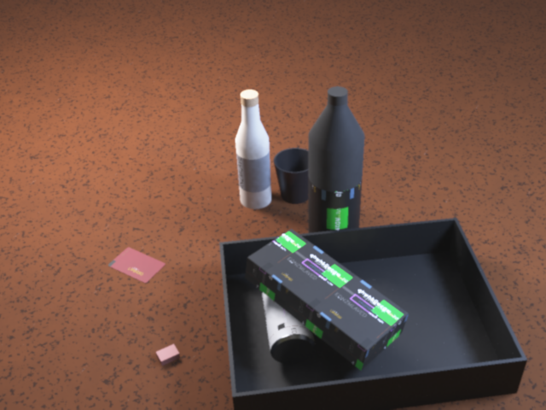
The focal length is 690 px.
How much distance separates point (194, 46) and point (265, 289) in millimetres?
999

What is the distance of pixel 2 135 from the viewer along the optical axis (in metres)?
1.54

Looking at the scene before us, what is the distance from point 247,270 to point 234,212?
0.931 ft

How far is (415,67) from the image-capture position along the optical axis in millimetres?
1719

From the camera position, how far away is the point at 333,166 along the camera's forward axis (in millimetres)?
1067

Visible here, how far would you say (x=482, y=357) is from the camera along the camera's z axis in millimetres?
1026

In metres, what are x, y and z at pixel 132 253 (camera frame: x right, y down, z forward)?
(-0.247, 0.085, 1.231)

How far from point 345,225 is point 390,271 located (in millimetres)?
112

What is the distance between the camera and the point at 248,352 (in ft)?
3.44

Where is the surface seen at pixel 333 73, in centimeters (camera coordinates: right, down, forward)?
(14.9, -32.5, 171.1)

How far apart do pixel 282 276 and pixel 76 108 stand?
840mm

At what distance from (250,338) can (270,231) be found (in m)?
0.25

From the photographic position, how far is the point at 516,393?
0.98 metres

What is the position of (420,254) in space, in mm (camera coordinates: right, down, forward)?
(255, 87, 1199)

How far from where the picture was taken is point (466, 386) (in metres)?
0.95

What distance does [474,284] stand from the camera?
1.09 metres

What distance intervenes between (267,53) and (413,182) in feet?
2.07

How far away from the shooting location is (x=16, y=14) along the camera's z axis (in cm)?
203.3
